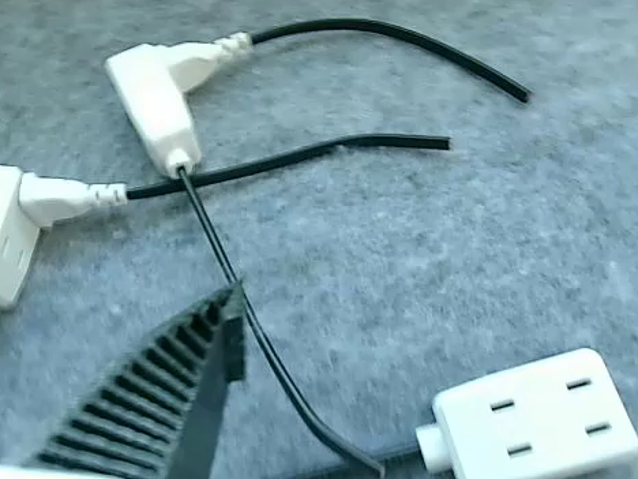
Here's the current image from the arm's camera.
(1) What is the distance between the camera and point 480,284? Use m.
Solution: I'd say 0.203 m.
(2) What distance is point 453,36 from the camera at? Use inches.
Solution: Depth: 9.2 in.
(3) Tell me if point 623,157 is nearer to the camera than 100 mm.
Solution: No
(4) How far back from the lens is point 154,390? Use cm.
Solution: About 9.8 cm from the camera.
